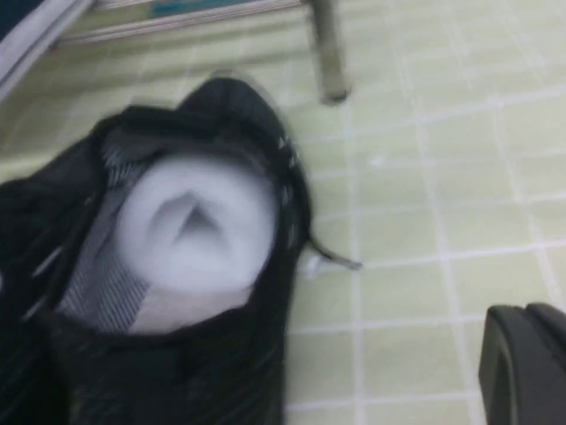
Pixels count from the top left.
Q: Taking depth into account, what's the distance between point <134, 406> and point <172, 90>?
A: From point <134, 406> to point <172, 90> it is 329 millimetres.
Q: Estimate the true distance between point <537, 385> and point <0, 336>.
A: The segment joining point <537, 385> and point <0, 336> has a length of 188 millimetres.
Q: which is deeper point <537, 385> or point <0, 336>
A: Of point <537, 385> and point <0, 336>, the more remote from the camera is point <0, 336>.
